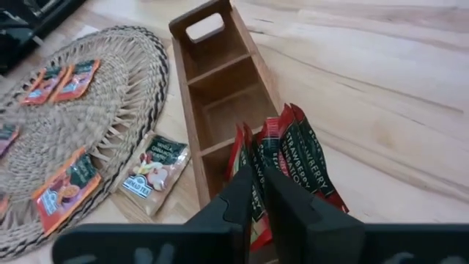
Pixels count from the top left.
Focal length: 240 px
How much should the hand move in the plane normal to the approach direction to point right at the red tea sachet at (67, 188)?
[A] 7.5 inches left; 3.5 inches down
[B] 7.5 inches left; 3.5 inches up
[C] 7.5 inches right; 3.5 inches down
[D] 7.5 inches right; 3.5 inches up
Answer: A
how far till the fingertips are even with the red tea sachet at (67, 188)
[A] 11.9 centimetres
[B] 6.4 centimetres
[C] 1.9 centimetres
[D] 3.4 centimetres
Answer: A
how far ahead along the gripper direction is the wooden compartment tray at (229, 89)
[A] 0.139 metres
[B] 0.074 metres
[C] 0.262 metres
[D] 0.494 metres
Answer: A
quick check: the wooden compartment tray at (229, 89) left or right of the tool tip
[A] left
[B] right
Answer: A
